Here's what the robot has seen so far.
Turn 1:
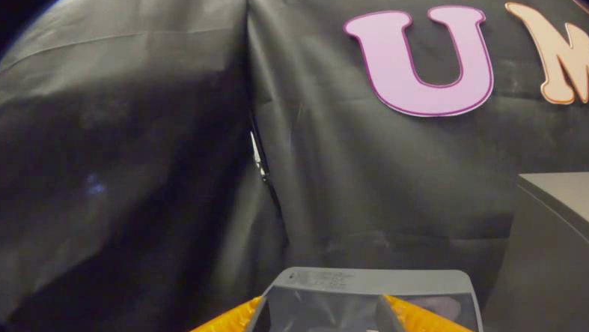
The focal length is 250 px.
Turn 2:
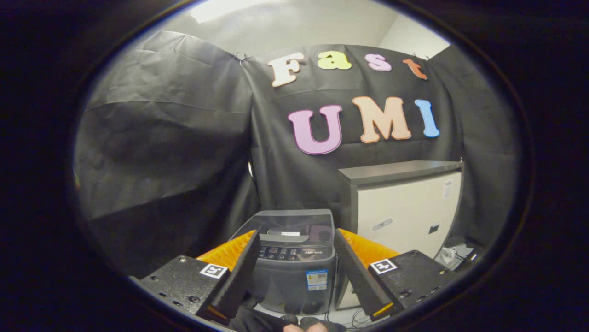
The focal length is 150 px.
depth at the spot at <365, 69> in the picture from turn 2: 470 millimeters.
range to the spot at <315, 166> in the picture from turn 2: 587 millimeters.
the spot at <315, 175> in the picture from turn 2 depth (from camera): 590 millimeters.
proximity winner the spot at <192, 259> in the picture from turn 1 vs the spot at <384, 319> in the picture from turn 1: The spot at <384, 319> in the picture from turn 1.
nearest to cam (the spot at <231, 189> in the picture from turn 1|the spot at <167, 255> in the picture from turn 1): The spot at <167, 255> in the picture from turn 1.
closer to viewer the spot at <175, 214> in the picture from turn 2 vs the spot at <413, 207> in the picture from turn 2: The spot at <413, 207> in the picture from turn 2.
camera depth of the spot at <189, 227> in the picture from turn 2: 396 millimeters.
